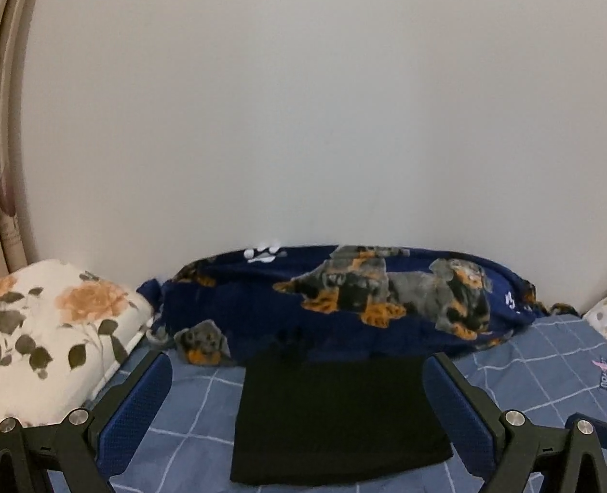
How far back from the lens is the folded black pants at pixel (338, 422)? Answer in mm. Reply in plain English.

Measured from the camera, the folded black pants at pixel (338, 422) is 347 mm away.

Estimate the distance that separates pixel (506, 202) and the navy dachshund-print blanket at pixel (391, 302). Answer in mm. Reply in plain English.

Measured point to point, pixel (506, 202) and the navy dachshund-print blanket at pixel (391, 302) are 411 mm apart.

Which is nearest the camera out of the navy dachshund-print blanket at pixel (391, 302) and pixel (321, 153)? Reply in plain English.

Depth-wise, of the navy dachshund-print blanket at pixel (391, 302) and pixel (321, 153), the nearer is the navy dachshund-print blanket at pixel (391, 302).

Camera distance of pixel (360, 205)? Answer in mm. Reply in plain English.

The distance from the camera to pixel (360, 205) is 607 mm.

